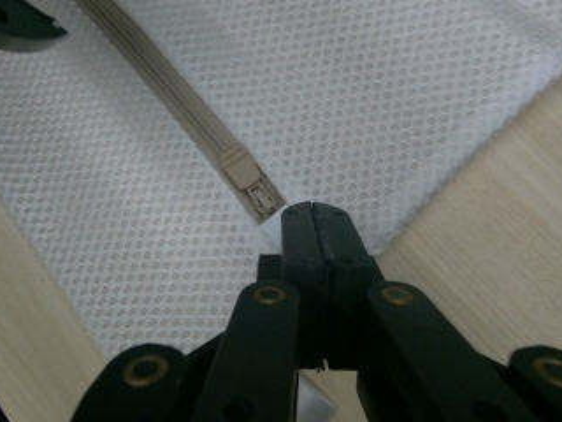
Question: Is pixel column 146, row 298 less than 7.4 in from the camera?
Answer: yes

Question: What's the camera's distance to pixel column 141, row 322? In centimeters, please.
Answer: 13.9 cm

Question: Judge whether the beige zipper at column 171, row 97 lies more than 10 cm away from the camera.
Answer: yes

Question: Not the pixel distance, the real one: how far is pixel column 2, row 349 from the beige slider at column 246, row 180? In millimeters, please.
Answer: 113 mm

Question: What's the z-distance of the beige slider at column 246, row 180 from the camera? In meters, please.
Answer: 0.142 m

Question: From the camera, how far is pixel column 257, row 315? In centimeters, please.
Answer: 5.9 cm

